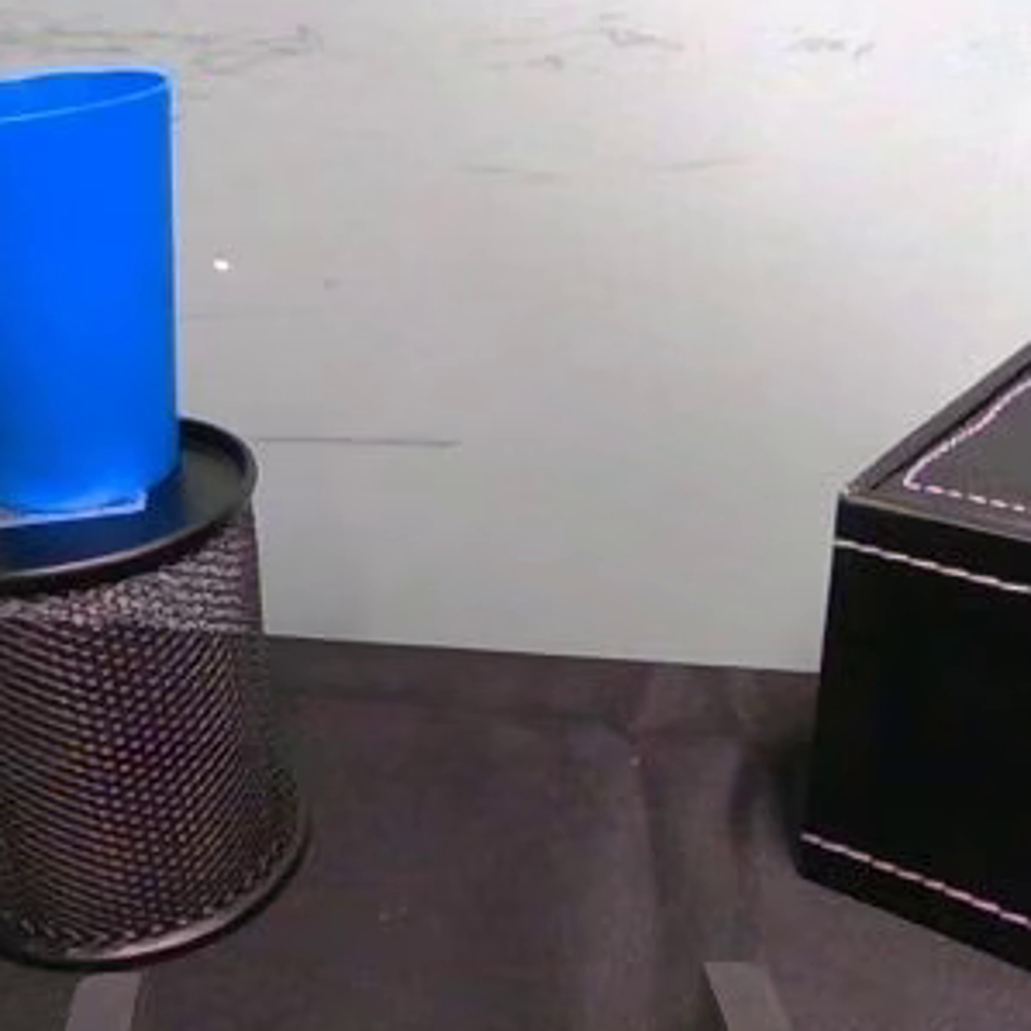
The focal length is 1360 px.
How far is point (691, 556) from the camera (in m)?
0.652
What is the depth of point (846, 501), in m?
0.262
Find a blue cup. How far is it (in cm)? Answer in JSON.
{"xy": [22, 187], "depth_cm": 24.8}
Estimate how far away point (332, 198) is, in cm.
61.7
